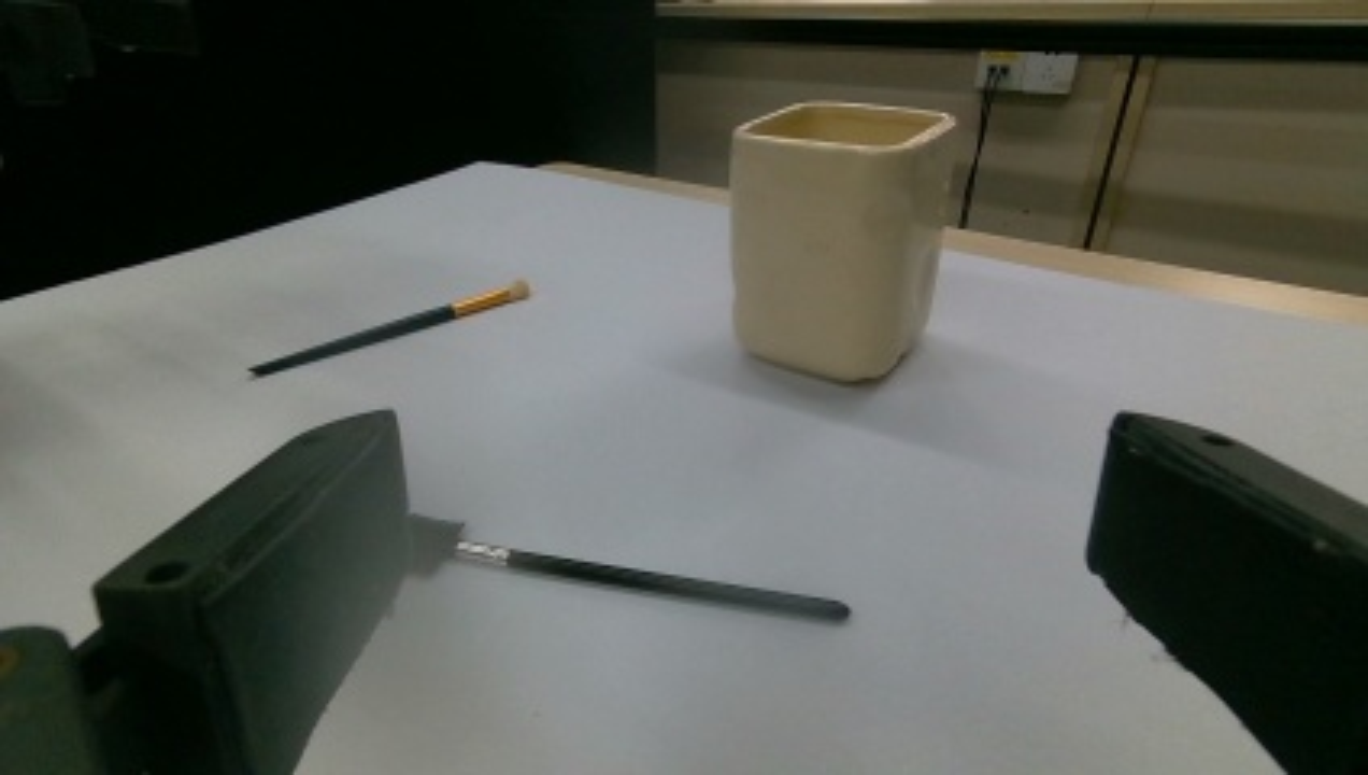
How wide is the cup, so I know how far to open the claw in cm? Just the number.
10.0

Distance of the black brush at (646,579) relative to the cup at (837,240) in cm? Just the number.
15.7

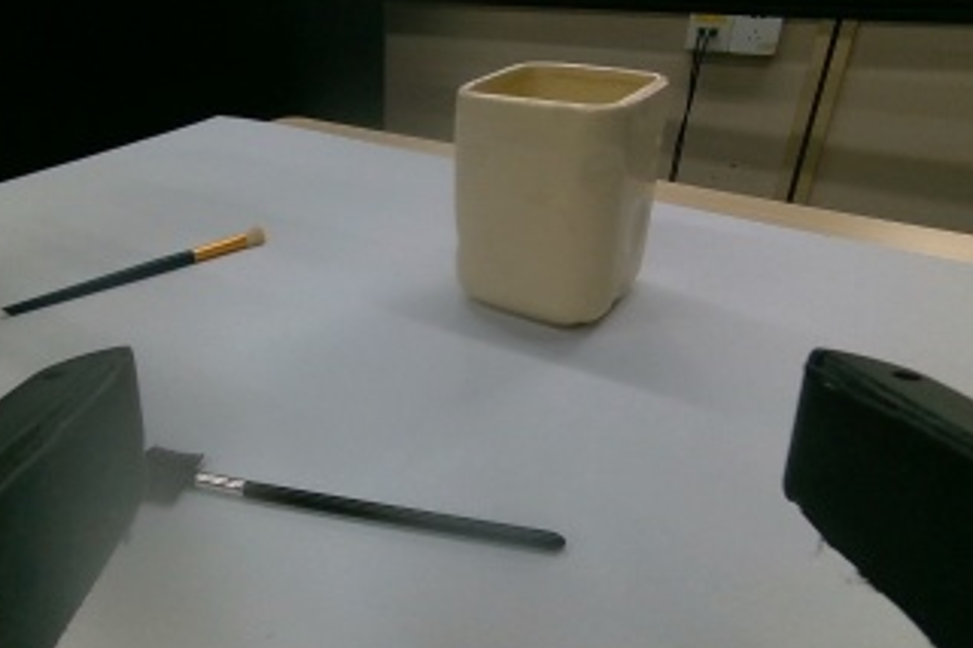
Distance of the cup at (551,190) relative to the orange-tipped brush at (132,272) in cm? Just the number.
25.5

